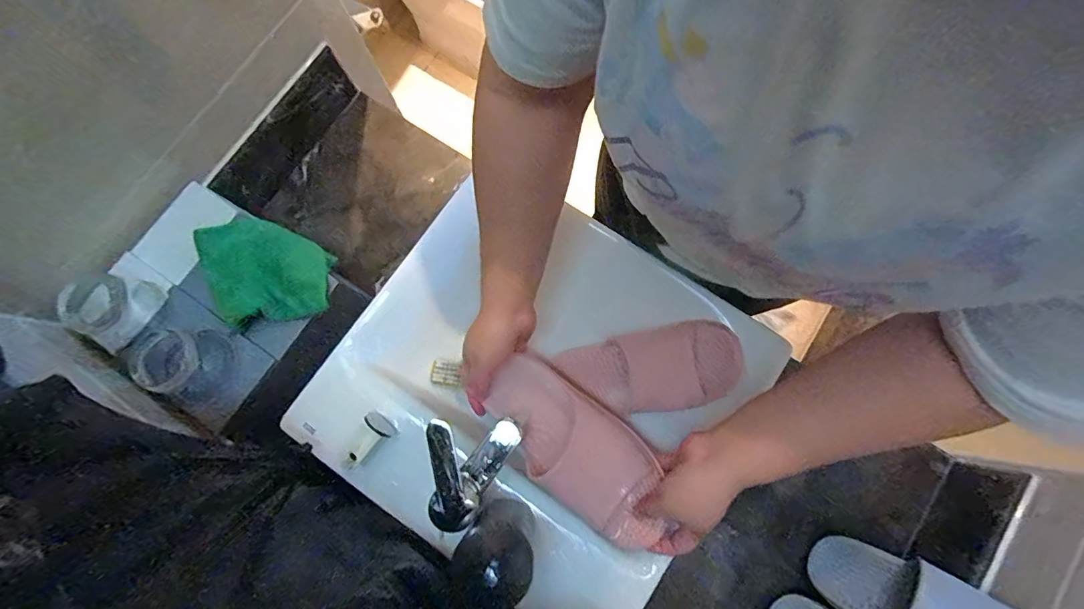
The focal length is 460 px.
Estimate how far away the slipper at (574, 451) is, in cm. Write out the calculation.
Opposite edges: (490, 389), (666, 528)
Real span parallel to the image plane ≈ 24.9 cm
Span in pixels = √((666 − 490)² + (528 − 389)²) = 224 px
Depth = focal length × real span / span in pixels = 460 × 24.9 / 224 = 51.1 cm
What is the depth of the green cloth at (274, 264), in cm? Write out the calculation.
Opposite edges: (198, 260), (336, 260)
Real span parallel to the image plane ≈ 18.0 cm
Span in pixels = 336 − 198 = 138 px
Depth = focal length × real span / span in pixels = 460 × 18.0 / 138 = 60.0 cm
